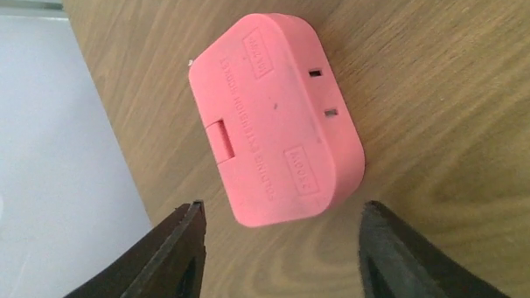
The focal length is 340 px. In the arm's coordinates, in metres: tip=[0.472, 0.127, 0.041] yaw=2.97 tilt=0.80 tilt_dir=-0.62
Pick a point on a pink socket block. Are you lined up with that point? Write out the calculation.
Pink socket block: at (289, 149)
Going straight down, the gripper lands at: (301, 213)
Error right in the picture ≈ -0.004 m
Error up in the picture ≈ 0.019 m
Picture right, in the arm's axes = (cos(yaw), sin(yaw)) = (cos(2.97), sin(2.97)) = (-0.985, 0.171)
Picture up, in the arm's axes = (-sin(yaw), cos(yaw)) = (-0.171, -0.985)
Move = error right × picture right + error up × picture up = -0.004 × (-0.985, 0.171) + 0.019 × (-0.171, -0.985) = (0.001, -0.019) m
New position = tip + move = (0.472, 0.127) + (0.001, -0.019) = (0.473, 0.108) m
Length of the move = √(0.001² + (-0.019)²) = 0.019 m
Lined up (within 0.02 m)? 0.019 < 0.02, so yes
